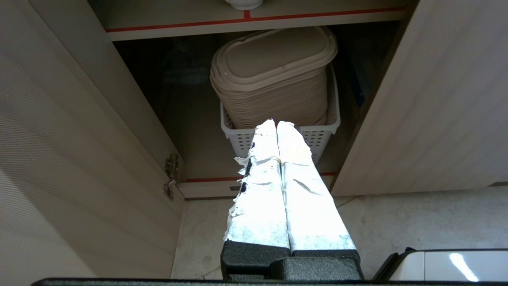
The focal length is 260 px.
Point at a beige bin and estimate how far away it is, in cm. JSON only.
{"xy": [267, 72], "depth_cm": 46.6}
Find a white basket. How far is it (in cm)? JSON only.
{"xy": [316, 134], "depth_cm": 55.9}
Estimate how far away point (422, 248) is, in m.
0.65
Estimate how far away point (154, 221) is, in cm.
53.8
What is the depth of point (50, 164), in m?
0.29
